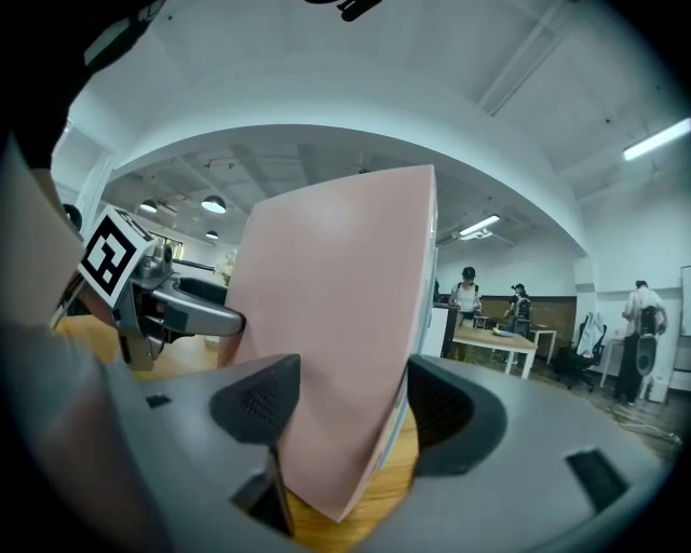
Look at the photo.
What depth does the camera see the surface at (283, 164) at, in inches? 120.2 inches
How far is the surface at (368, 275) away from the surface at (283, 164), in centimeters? 412.7 centimeters
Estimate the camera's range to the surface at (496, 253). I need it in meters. 3.673 meters
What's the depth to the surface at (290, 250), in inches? 4.8 inches
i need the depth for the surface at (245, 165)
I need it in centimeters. 295.5 centimeters
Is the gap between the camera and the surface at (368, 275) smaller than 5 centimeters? no
